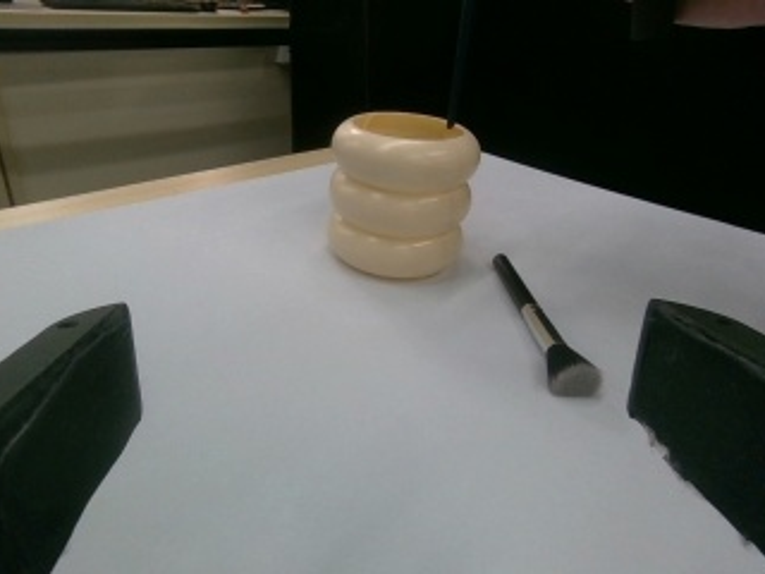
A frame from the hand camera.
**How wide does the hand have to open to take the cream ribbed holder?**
roughly 9.4 centimeters

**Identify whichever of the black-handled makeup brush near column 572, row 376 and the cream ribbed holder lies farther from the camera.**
the cream ribbed holder

